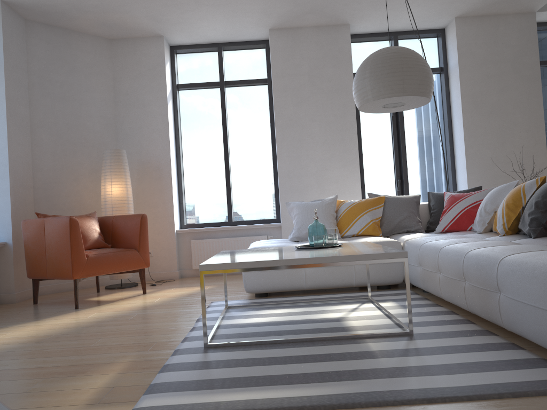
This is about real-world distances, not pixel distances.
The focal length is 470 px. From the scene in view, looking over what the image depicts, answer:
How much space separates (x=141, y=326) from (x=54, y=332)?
572 mm

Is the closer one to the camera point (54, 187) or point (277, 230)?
point (54, 187)

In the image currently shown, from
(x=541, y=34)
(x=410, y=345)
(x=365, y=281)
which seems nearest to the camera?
(x=410, y=345)

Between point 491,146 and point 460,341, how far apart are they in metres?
4.17

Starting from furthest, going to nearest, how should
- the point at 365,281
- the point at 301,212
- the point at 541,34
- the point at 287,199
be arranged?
the point at 541,34 > the point at 287,199 > the point at 301,212 > the point at 365,281

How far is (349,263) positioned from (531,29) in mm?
5023

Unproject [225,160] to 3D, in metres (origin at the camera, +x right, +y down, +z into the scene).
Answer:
(-0.63, -0.57, 6.14)

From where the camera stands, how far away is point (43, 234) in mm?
4230

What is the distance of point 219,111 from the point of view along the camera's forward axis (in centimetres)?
629

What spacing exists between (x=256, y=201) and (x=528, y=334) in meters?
4.45

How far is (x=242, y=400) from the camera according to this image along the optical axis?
1.71 metres

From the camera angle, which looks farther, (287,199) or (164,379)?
(287,199)

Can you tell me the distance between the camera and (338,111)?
5.81 meters

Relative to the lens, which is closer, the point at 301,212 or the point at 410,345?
the point at 410,345

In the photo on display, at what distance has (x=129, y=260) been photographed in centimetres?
447

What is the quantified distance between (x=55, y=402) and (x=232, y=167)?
15.1ft

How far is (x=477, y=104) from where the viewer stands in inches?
229

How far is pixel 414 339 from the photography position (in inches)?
93.4

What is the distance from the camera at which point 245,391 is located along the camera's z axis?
180cm

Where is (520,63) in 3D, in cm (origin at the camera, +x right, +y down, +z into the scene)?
(304, -174, 583)

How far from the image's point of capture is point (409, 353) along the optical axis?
214 centimetres

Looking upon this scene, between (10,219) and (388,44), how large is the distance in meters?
4.98

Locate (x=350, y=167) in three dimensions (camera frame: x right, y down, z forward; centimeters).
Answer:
(94, -45, 580)
